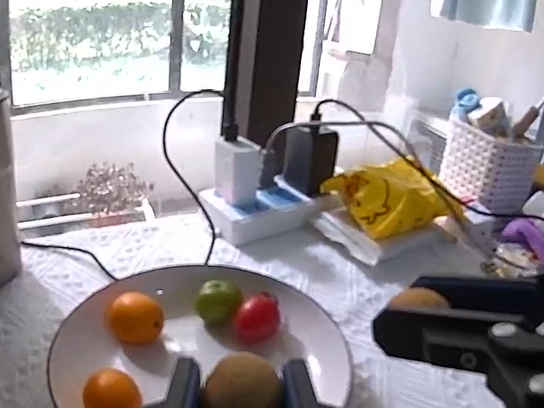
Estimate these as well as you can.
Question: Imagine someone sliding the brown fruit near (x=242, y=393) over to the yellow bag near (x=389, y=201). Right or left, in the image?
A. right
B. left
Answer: A. right

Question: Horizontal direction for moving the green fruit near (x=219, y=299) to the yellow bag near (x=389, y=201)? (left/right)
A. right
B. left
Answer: A. right

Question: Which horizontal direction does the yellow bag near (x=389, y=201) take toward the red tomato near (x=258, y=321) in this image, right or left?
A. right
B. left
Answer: B. left

